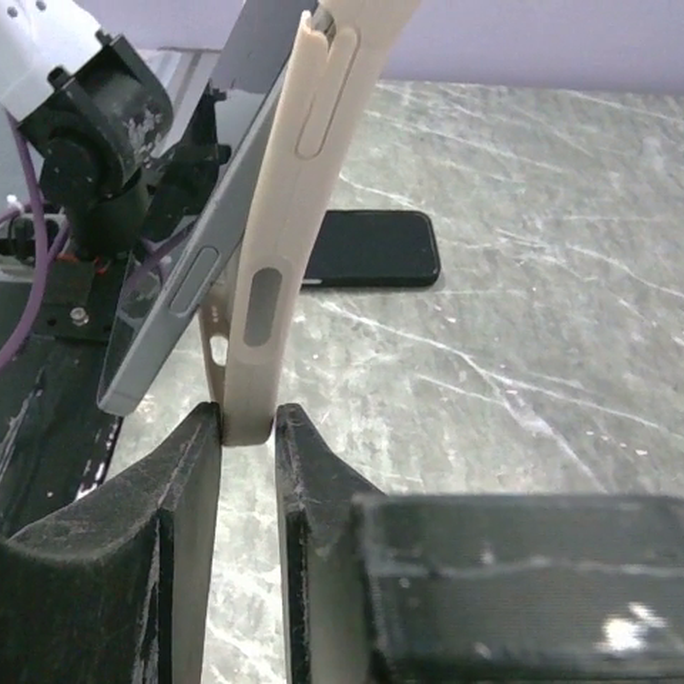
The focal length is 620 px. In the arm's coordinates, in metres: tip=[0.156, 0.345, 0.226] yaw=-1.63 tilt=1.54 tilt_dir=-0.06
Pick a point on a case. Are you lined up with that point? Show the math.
Case: pixel (297, 215)
Where the gripper would land, going straight down: (251, 417)
Gap right in the image ~ 0.010 m
Gap up in the image ~ 0.001 m
Image right, in the arm's axes = (cos(yaw), sin(yaw)) = (cos(-1.63), sin(-1.63)) = (-0.059, -0.998)
Image up, in the arm's axes = (-sin(yaw), cos(yaw)) = (0.998, -0.059)
Move = gap right * image right + gap up * image up = 0.010 * (-0.059, -0.998) + 0.001 * (0.998, -0.059) = (0.000, -0.010) m
Target = tip + move = (0.156, 0.345) + (0.000, -0.010) = (0.156, 0.335) m
Length of the move = sqrt(0.000**2 + (-0.010)**2) = 0.010 m
Lined up (within 0.02 m)? 0.010 < 0.02, so yes
